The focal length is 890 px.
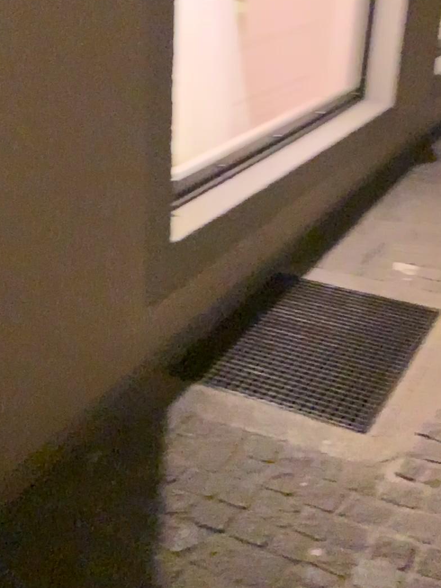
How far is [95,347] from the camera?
8.15ft

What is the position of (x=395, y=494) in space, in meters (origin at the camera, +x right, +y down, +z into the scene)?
(0.43, 0.49, 2.24)

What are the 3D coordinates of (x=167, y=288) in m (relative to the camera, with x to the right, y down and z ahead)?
(-0.17, -0.02, 2.89)

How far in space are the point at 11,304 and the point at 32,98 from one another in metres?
0.48

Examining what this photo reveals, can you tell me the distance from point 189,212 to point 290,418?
2.68 ft

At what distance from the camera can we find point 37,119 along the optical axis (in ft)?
6.55

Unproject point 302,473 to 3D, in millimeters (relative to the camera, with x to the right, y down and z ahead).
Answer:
(209, 458, 2311)

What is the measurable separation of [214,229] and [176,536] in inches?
51.9

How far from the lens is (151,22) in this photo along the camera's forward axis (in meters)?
2.39

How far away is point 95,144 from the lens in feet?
7.43

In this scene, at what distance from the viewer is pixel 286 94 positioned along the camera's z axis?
417cm

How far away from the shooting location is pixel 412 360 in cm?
290

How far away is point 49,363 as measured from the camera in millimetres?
2265

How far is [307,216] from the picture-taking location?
392cm

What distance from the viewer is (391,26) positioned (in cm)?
466

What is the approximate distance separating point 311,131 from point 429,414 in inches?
73.6
